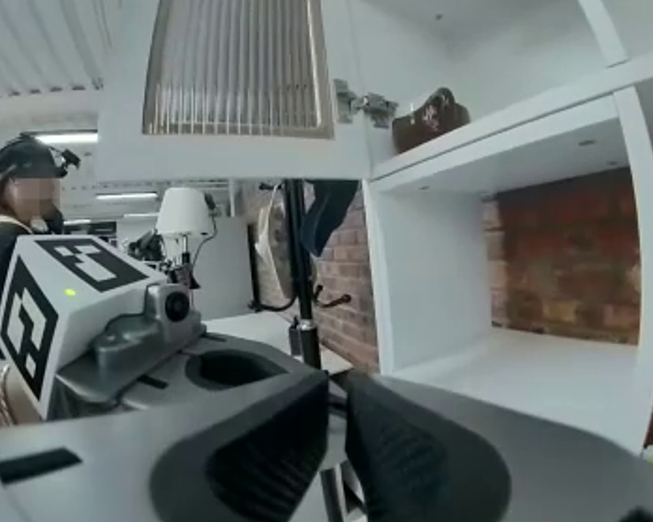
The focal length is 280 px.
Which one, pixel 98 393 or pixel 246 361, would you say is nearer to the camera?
pixel 98 393

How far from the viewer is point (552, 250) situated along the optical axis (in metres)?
0.40

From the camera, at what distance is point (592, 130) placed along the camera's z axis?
0.445 feet

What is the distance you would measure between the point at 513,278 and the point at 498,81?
14.14 inches

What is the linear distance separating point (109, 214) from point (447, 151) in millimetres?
5046

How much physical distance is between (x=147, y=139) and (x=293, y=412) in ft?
0.92

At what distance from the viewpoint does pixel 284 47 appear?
0.962 feet

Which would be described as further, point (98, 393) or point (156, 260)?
point (156, 260)

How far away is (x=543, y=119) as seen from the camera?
6.07 inches

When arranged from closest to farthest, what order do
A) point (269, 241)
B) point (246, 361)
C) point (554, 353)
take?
1. point (246, 361)
2. point (554, 353)
3. point (269, 241)

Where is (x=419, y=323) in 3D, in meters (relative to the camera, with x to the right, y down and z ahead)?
(0.124, 0.086, 0.366)

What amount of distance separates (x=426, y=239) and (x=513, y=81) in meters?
0.31

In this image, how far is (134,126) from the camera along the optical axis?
231 mm

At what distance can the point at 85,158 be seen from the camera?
11.135 ft

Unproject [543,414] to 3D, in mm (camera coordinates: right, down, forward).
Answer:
(195, 145, 206)

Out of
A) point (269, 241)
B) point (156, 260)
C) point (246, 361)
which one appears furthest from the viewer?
point (156, 260)

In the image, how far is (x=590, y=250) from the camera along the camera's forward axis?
13.61 inches

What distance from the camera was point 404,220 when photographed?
355 mm

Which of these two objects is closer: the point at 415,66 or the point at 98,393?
the point at 98,393

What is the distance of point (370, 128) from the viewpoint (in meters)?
0.34

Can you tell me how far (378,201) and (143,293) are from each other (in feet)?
0.90

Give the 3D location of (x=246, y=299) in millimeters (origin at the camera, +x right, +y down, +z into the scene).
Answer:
(-673, 331, 2351)

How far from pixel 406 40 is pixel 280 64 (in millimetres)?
248
